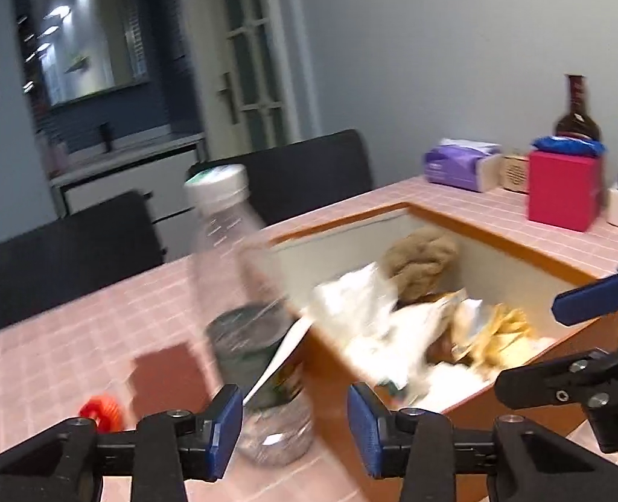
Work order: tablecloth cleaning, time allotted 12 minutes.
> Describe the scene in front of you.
A table with a pinkish checked surface holds a clear bottle with a white cap and an open box full of crumpled, mixed items. Farther back on the table are a purple pack, a red box and a dark brown bottle. Behind it are dark chairs, a counter and a door with glass panes.
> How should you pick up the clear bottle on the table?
Grip its body gently and keep it upright.
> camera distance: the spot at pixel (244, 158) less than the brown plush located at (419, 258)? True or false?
False
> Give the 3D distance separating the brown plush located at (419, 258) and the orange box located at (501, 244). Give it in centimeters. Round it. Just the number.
8
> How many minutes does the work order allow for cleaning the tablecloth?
The work order allows 12 minutes.
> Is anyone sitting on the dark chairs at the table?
No, the chairs look empty.
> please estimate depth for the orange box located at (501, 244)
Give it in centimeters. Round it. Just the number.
40
